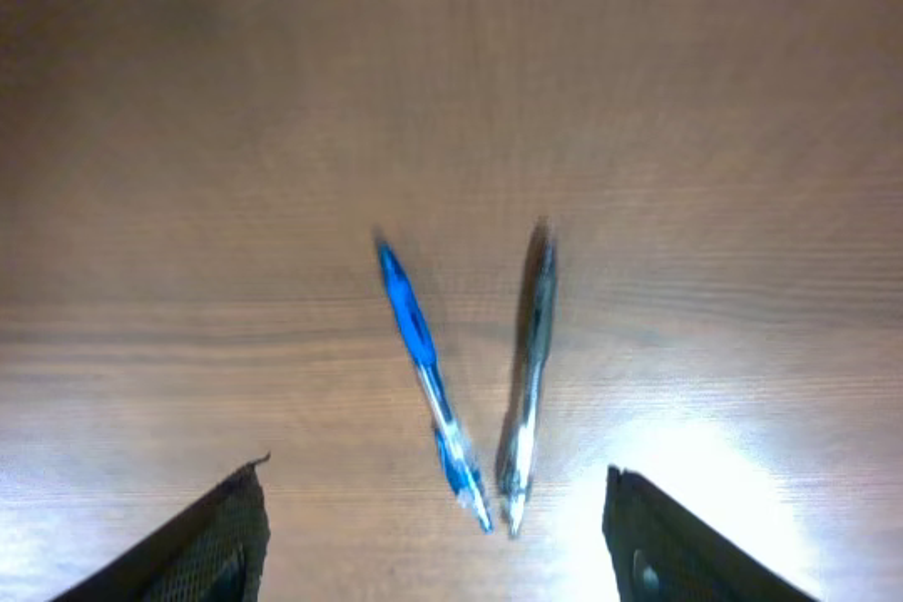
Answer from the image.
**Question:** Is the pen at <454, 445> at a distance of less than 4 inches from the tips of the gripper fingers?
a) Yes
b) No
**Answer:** b

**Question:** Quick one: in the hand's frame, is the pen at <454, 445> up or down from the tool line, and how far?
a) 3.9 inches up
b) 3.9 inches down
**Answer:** b

